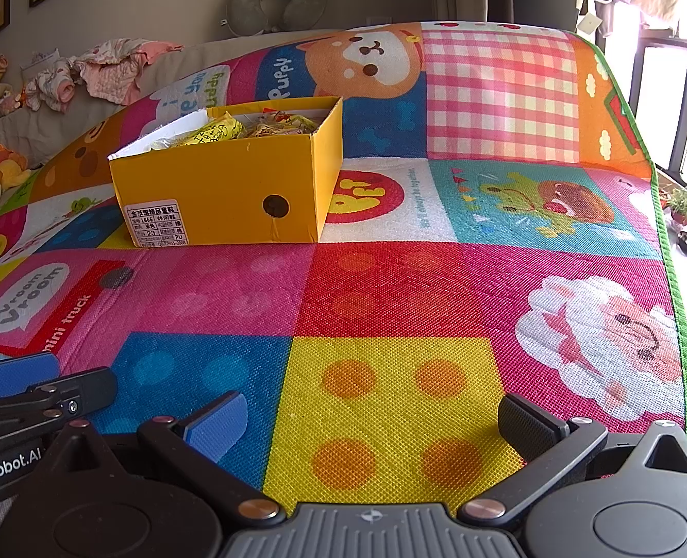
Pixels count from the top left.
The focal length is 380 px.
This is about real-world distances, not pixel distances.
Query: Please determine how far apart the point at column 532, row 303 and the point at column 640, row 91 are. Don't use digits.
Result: Three thousand two hundred thirty-two millimetres
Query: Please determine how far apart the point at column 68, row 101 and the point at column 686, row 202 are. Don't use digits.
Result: Two thousand eight hundred five millimetres
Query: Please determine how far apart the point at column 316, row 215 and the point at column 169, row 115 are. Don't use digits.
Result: Three hundred twenty-six millimetres
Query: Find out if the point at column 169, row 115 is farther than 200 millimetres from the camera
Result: Yes
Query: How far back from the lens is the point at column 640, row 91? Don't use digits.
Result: Two thousand sixty-four millimetres
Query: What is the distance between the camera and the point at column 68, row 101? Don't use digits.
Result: One thousand nineteen millimetres
